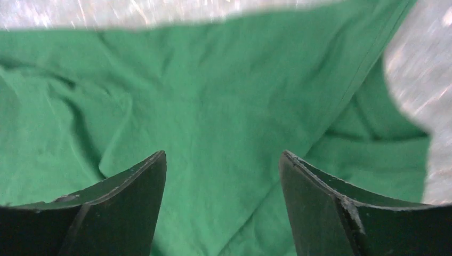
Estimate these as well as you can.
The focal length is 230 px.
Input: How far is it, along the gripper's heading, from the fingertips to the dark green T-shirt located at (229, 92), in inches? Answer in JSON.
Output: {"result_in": 4.2}
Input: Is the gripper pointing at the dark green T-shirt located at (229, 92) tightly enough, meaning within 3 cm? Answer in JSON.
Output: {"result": false}
